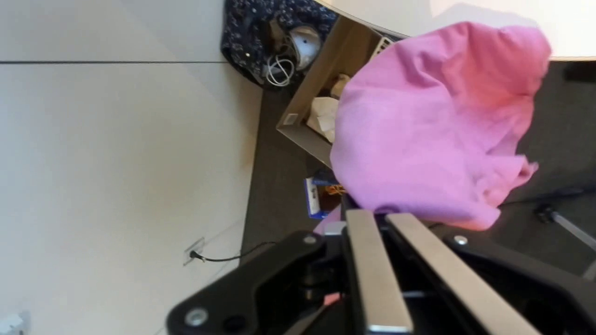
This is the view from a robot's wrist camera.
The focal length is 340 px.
**What depth does the camera see the point at (555,29) at in centimeters?**
28.1 centimeters

**What depth would a depth sensor at the camera report for the point at (375,293) in centimeters?**
8.3 centimeters

**Taking depth into account, what's the distance between the point at (245,288) and the point at (375,293) in centimeters?**
3.3 centimeters

**Measure the point at (555,29) to the point at (524,264), straight line. Give it in centimeters.**
27.8 centimeters

**Between the point at (457,281) and the point at (438,27), which is further from where the shot was taken?**
the point at (438,27)

**What is the depth value of the point at (245,288) in centimeters?**
8.9 centimeters

